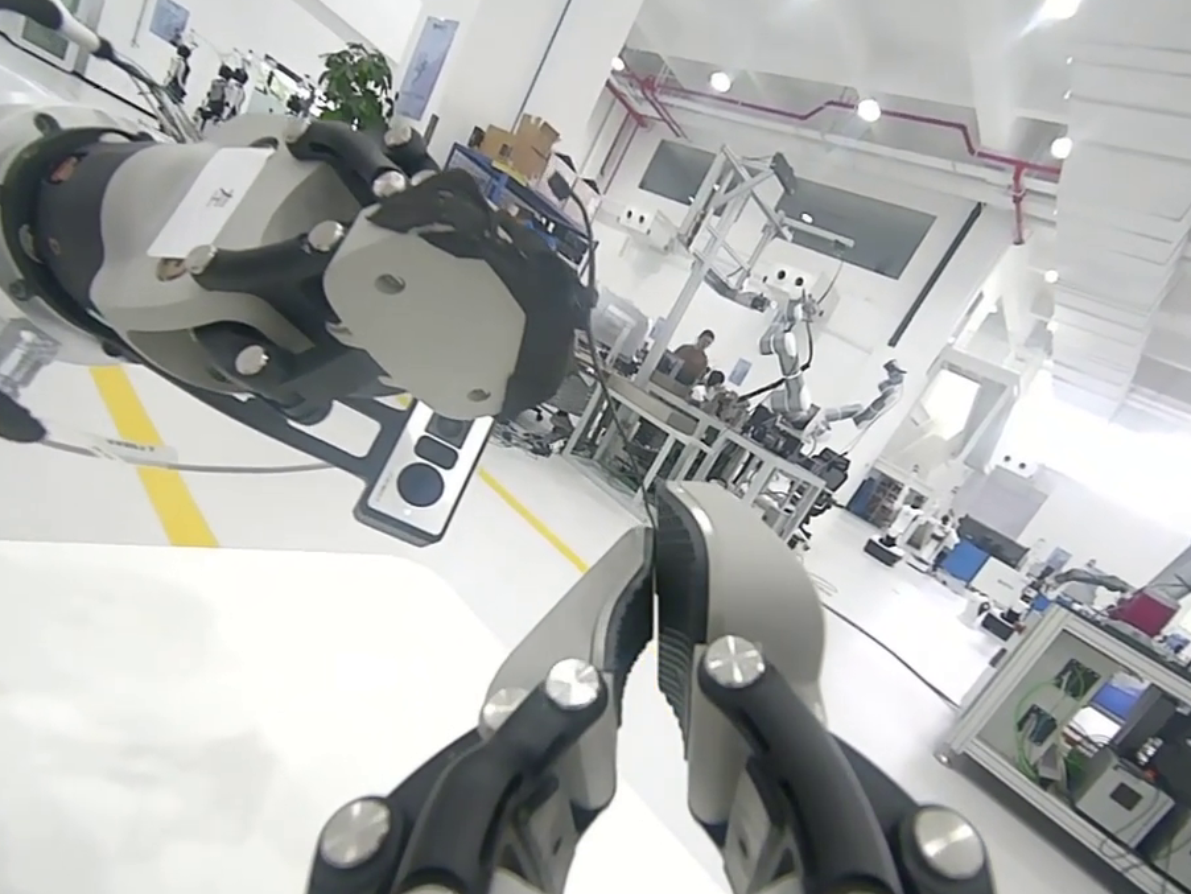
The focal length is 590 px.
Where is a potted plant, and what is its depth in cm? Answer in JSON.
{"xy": [357, 79], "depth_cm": 440.7}
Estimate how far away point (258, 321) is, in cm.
14.6
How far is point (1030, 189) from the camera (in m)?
5.530
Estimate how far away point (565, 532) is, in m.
2.953
